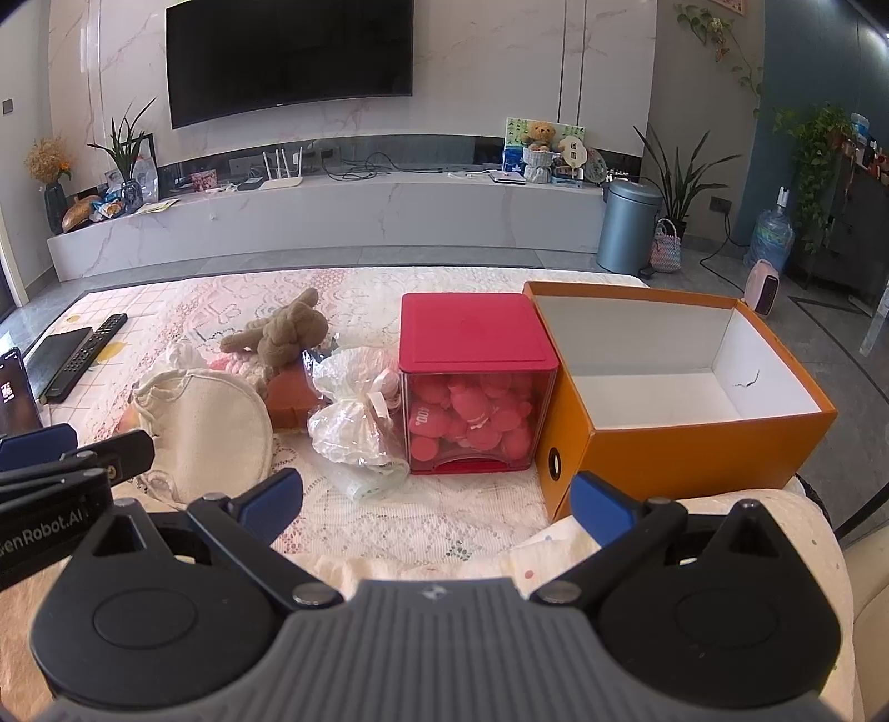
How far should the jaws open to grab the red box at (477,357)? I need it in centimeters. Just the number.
11.6

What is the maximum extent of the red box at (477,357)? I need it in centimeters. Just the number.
16.7

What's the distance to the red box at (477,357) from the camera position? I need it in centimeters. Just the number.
31.3

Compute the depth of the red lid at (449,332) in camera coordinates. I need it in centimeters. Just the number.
33.9

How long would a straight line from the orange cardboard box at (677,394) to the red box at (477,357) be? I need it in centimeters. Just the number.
31.6

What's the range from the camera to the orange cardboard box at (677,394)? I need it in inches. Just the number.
18.4

